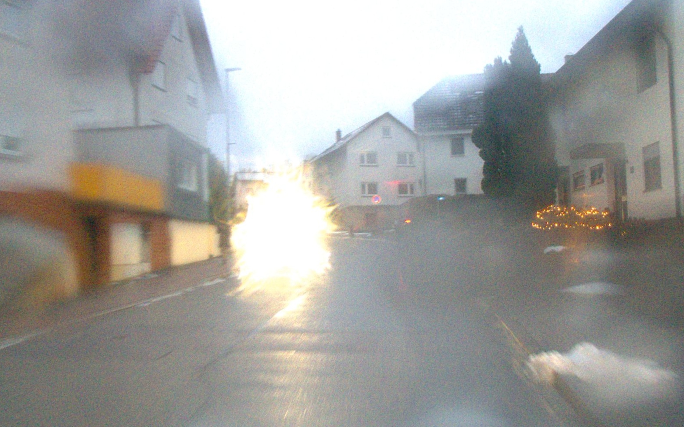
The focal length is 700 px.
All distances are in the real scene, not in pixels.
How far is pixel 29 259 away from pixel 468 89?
4141 cm

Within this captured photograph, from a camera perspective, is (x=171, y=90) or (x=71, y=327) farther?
(x=171, y=90)

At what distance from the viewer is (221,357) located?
7977mm

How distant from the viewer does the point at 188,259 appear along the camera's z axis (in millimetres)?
24240

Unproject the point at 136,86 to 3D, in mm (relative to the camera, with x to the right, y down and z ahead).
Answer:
(-8959, -5269, 30417)

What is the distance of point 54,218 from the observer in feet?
59.6

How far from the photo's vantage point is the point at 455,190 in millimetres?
47703

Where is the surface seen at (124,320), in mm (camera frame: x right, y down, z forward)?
(-3417, 1598, 10988)

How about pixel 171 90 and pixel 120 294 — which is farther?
pixel 171 90

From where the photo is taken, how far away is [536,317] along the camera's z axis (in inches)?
398

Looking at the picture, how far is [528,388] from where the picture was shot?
637 centimetres

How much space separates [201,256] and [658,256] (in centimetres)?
1699

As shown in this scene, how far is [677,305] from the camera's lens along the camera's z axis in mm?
10126

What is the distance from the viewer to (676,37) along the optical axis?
61.5ft

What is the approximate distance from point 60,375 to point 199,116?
3073 centimetres

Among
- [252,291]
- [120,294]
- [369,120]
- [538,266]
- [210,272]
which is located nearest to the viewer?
[120,294]

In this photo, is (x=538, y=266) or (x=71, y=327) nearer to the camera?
(x=71, y=327)

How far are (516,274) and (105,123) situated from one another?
1940 cm

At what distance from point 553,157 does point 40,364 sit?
72.0ft

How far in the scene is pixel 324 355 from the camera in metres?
7.82

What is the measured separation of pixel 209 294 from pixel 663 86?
13.6m

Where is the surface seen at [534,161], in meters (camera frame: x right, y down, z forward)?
(6.96, -1.78, 25.69)

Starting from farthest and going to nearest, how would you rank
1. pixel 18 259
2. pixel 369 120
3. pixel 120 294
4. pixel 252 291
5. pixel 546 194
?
pixel 369 120 → pixel 546 194 → pixel 252 291 → pixel 120 294 → pixel 18 259
